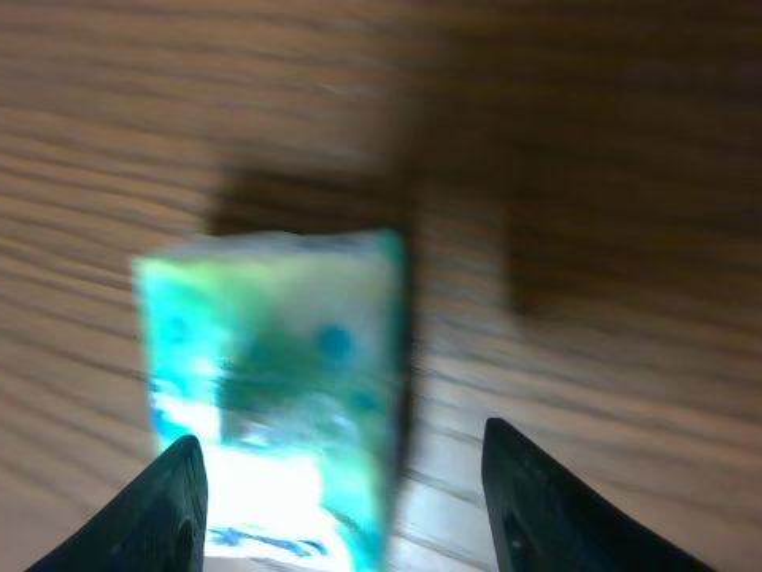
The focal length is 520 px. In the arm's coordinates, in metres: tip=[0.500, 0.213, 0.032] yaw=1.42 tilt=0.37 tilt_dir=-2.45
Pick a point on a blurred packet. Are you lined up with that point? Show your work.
Blurred packet: pixel (280, 382)
Going straight down, the gripper lands at: (340, 451)
Offset right in the image ~ -0.012 m
Offset up in the image ~ 0.013 m
Image right, in the arm's axes = (cos(yaw), sin(yaw)) = (cos(1.42), sin(1.42)) = (0.150, 0.989)
Image up, in the arm's axes = (-sin(yaw), cos(yaw)) = (-0.989, 0.150)
Move = offset right * image right + offset up * image up = -0.012 * (0.150, 0.989) + 0.013 * (-0.989, 0.150) = (-0.015, -0.010) m
Target = tip + move = (0.500, 0.213) + (-0.015, -0.010) = (0.485, 0.203) m
Distance to move = sqrt((-0.015)**2 + (-0.010)**2) = 0.018 m
Lined up (within 0.02 m)? 0.018 < 0.02, so yes
